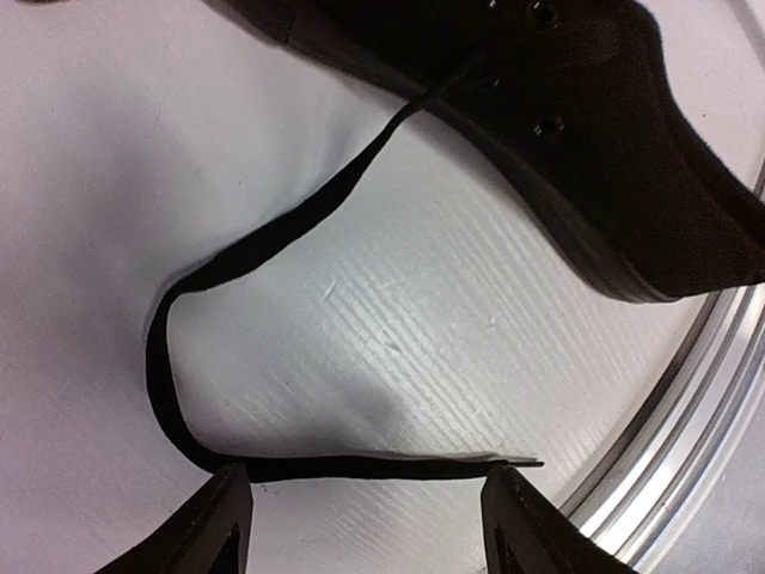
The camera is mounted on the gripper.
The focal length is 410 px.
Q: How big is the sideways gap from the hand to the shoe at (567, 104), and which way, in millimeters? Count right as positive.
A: 50
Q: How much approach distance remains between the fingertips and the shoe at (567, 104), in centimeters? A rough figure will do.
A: 4
